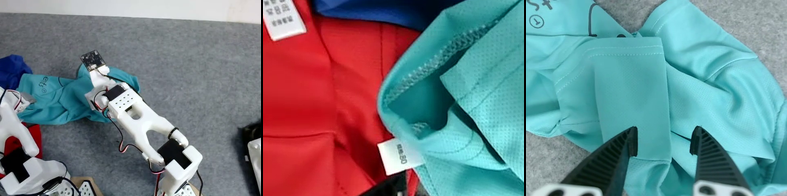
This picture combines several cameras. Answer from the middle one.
Calculate the distance from the spot at pixel column 372, row 190 to the spot at pixel column 296, row 133. (Unit: centimeters)
Answer: 4.4 centimeters.
Compute the norm of the vector from the spot at pixel column 492, row 90 to the spot at pixel column 372, row 28. (Unit: centimeters)
Answer: 5.2 centimeters.
What's the z-distance of the spot at pixel column 296, row 133 from the camera, in centimeters?
Answer: 14.1 centimeters.
